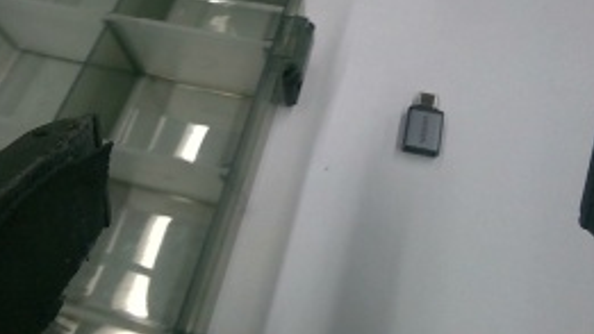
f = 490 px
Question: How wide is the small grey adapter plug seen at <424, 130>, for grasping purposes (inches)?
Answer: That'd be about 0.6 inches.

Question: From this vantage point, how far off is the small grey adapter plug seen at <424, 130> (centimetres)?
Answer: Estimated at 19.1 centimetres.

